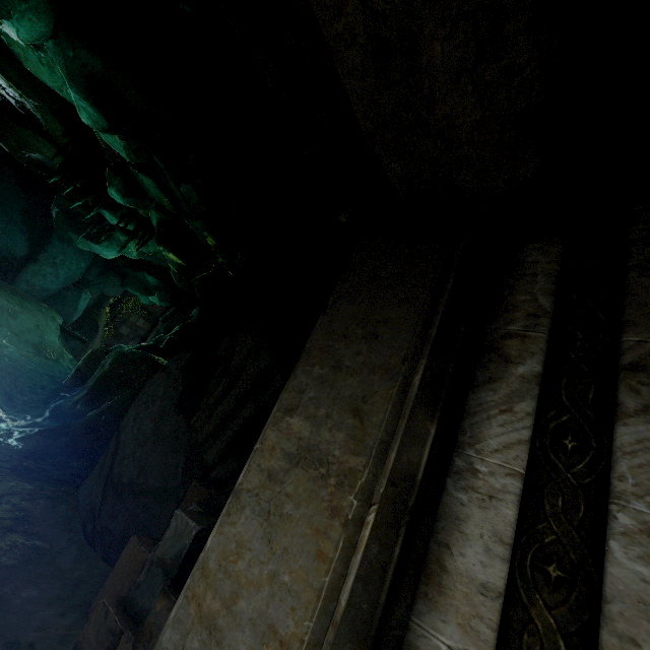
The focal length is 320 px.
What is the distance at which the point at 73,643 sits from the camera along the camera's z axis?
2.58m

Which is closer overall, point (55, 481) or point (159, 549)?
point (159, 549)

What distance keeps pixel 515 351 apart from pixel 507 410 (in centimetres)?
22

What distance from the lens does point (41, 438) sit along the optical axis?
7379 millimetres

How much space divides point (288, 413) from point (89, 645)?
8.83 feet

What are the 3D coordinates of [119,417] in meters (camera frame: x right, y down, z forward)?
(-5.39, 2.44, 8.52)

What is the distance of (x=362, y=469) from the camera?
105 centimetres

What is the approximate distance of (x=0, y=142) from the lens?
16.2 meters

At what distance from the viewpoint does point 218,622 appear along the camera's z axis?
1004mm

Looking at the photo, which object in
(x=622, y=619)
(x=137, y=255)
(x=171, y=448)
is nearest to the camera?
(x=622, y=619)

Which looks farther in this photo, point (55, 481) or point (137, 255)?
point (137, 255)

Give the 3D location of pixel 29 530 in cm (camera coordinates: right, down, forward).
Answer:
(-350, 244, 385)

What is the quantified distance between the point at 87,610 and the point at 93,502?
173 cm

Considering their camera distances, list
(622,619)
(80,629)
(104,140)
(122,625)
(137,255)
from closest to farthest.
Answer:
(622,619) → (122,625) → (80,629) → (104,140) → (137,255)

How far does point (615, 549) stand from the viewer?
0.78 meters

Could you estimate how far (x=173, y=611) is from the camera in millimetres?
1280

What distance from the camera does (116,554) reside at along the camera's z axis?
3594 millimetres

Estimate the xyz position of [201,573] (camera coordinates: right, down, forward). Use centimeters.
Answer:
(-43, 86, 112)

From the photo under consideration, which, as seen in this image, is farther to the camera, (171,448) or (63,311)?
(63,311)

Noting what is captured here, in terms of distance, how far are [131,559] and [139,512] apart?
942 millimetres

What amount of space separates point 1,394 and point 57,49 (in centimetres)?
921

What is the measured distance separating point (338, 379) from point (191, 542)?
1.94 metres

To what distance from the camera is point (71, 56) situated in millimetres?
7621
